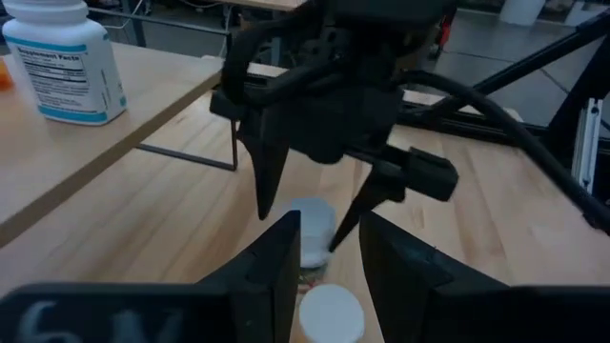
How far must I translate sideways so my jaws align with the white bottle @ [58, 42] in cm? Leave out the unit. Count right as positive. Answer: -16.0
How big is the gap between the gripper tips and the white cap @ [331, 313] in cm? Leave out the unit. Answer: 12.5
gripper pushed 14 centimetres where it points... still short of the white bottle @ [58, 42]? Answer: No.
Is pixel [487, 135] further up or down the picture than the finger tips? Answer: Up.
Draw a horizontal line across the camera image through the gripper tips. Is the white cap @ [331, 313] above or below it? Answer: Below.
